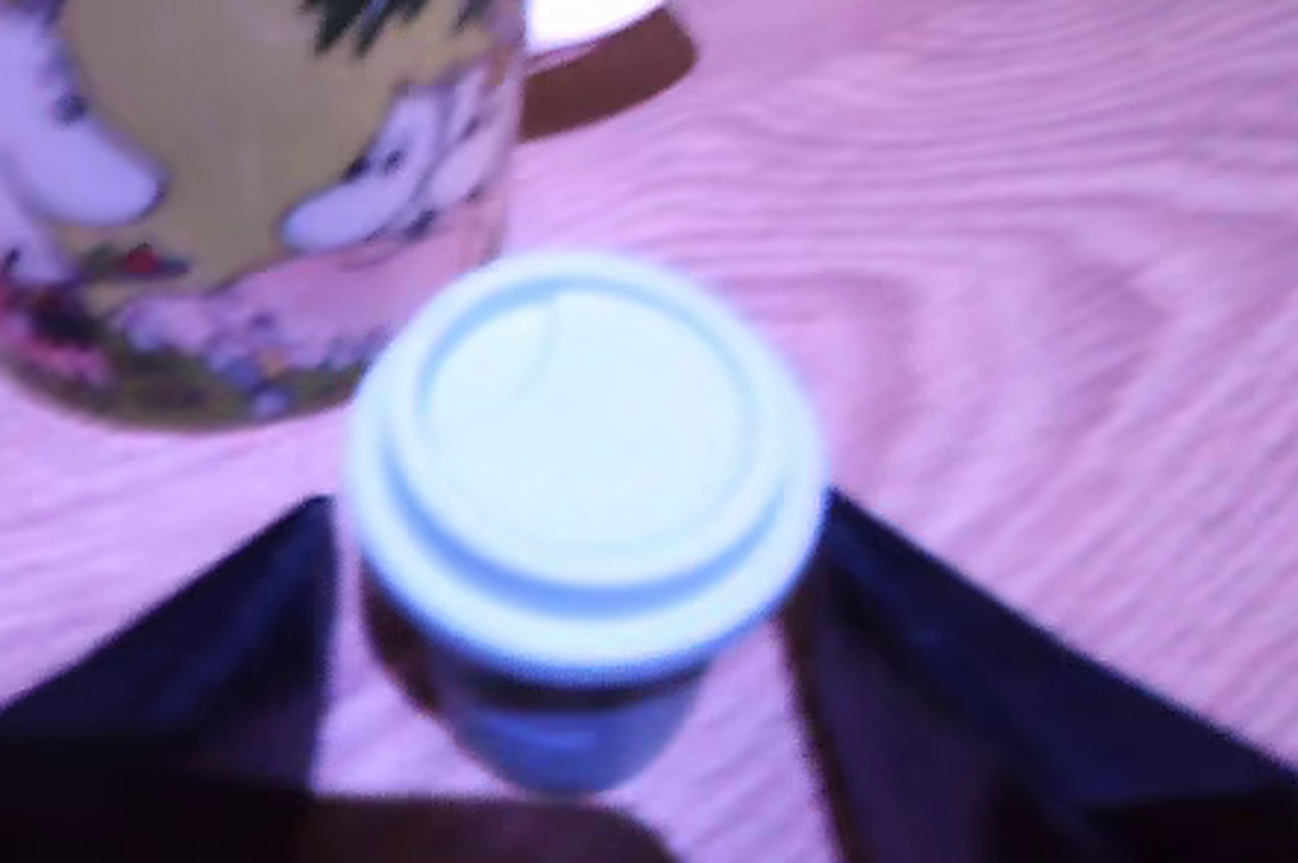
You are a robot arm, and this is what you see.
The upright blue-grey capsule lies at roughly 10 centimeters from the camera.
The breadth of the upright blue-grey capsule is about 3 centimeters.
